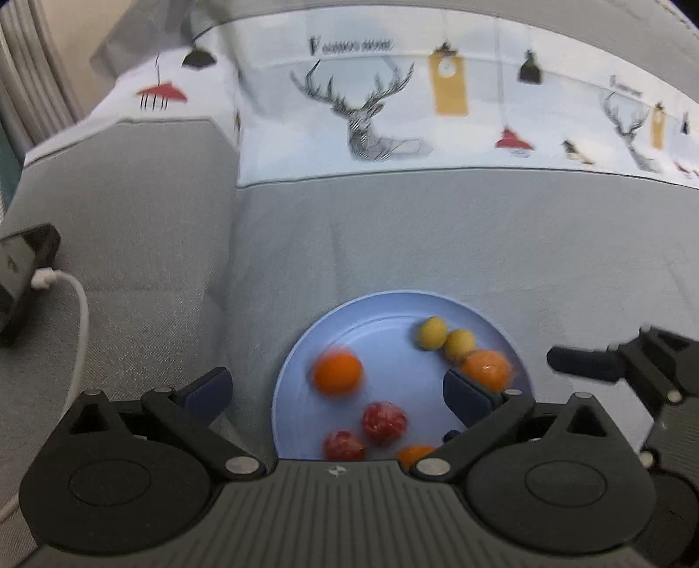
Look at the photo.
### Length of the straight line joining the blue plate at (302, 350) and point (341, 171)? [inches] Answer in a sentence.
My estimate is 10.7 inches.

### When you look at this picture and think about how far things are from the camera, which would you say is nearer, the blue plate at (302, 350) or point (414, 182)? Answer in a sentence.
The blue plate at (302, 350) is nearer.

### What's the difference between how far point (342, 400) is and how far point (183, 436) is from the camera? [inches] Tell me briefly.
Around 6.7 inches deeper.

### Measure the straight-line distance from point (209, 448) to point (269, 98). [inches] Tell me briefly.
Somewhere around 19.9 inches.

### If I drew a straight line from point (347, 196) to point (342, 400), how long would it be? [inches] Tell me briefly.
Just about 9.8 inches.

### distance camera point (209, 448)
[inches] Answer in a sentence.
I'd estimate 2.5 inches.

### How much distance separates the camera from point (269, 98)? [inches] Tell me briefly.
About 17.0 inches.

